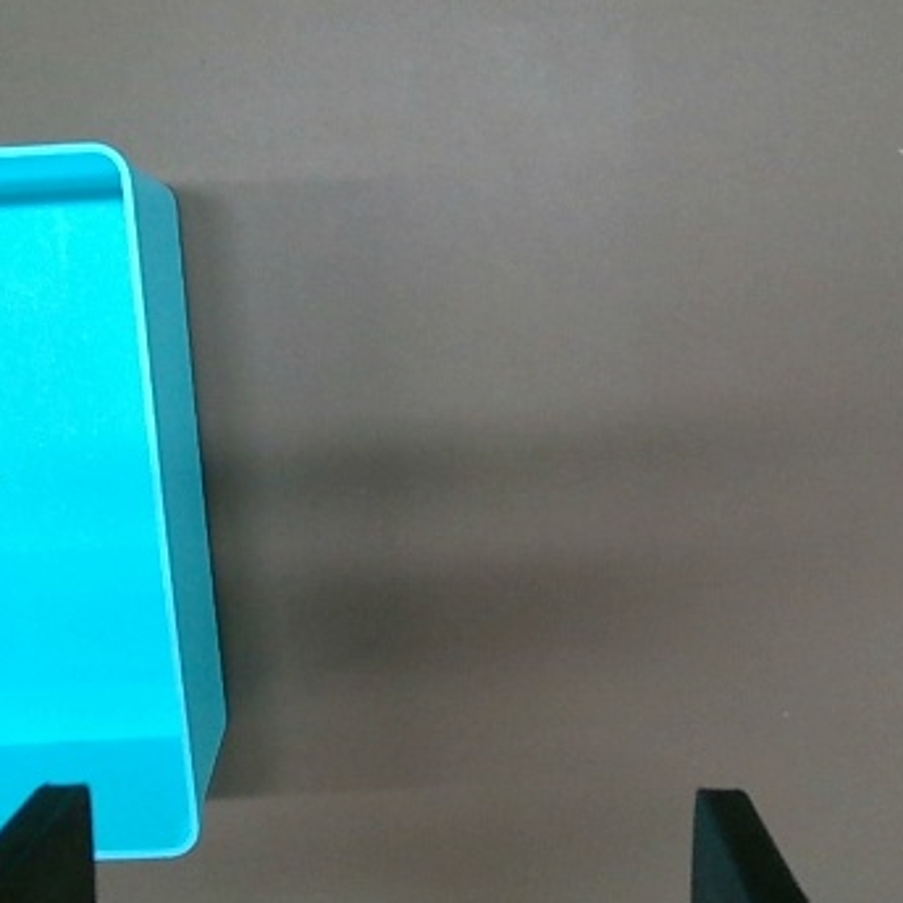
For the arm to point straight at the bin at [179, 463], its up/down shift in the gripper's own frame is 0.014 m up.
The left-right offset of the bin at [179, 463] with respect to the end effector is 0.124 m left.
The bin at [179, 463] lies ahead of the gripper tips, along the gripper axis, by 0.319 m.
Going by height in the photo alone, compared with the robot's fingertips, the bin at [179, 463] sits higher.
